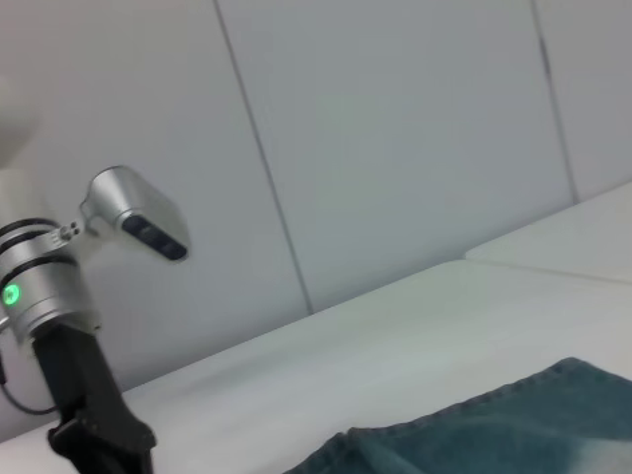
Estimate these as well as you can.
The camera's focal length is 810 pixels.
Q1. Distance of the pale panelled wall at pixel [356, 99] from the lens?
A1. The pale panelled wall at pixel [356, 99] sits about 950mm away.

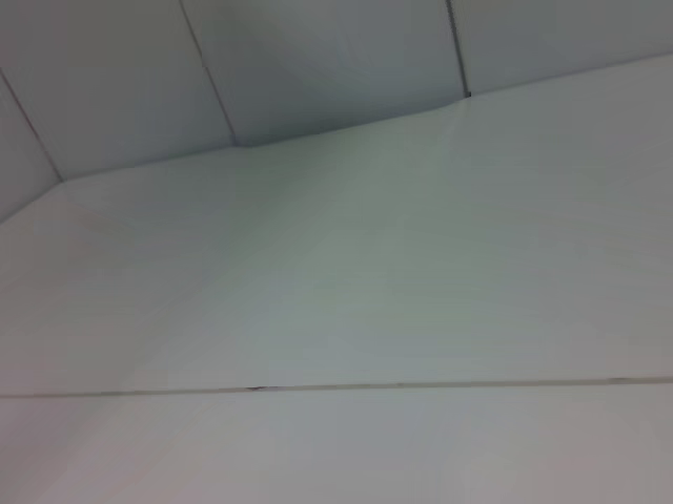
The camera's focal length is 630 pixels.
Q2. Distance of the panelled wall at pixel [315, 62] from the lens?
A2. The panelled wall at pixel [315, 62] sits about 929mm away.

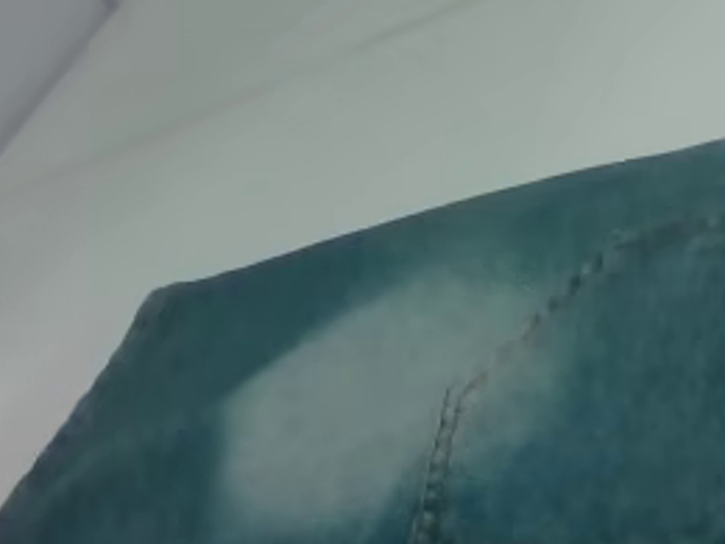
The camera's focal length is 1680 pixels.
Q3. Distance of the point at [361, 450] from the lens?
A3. The point at [361, 450] sits about 503mm away.

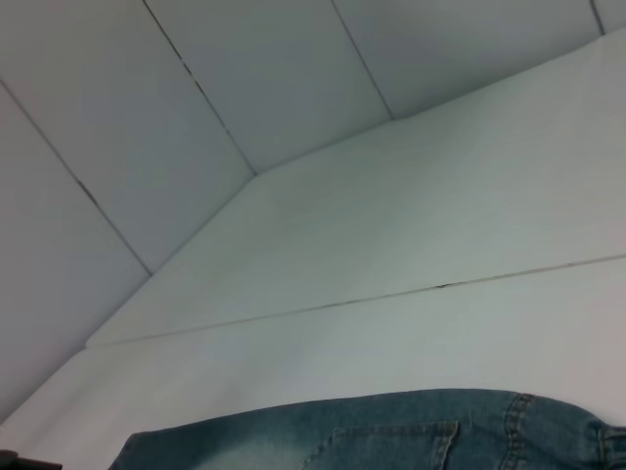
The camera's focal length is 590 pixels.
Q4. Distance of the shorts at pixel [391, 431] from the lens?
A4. The shorts at pixel [391, 431] sits about 426mm away.

